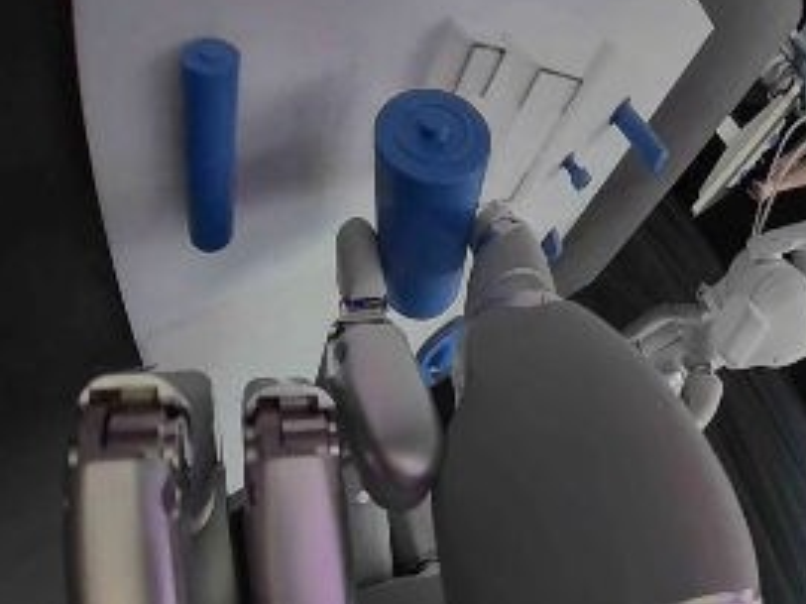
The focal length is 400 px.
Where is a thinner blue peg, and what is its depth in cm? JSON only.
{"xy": [209, 141], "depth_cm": 8.5}
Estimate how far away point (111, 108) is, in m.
0.072
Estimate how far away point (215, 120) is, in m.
0.082
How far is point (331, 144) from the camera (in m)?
0.134
